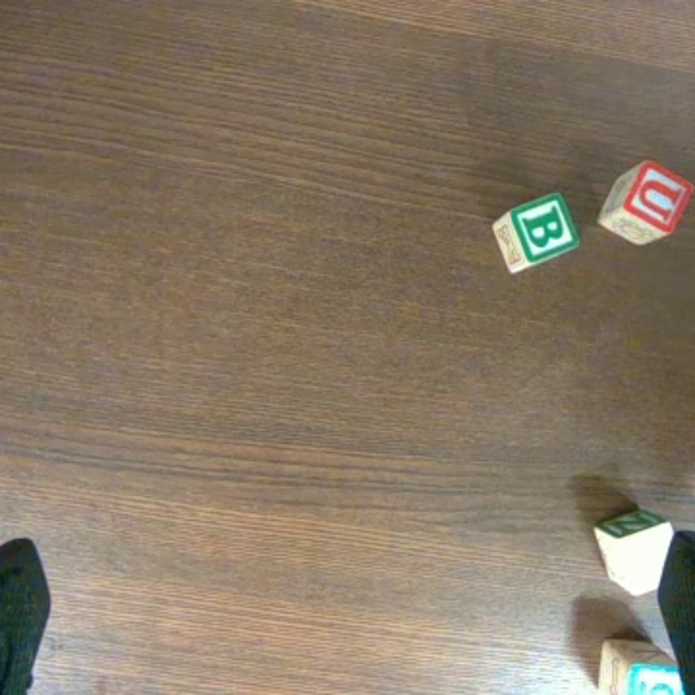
- Is the target, the block at pixel 651,192, left or right of where the fingers are? Reply in plain English.
- The block at pixel 651,192 lies to the gripper's right.
- Teleop check — nudging the hand 20 in forward, would it still be short of the block at pixel 651,192? Reply YES or NO.
- NO
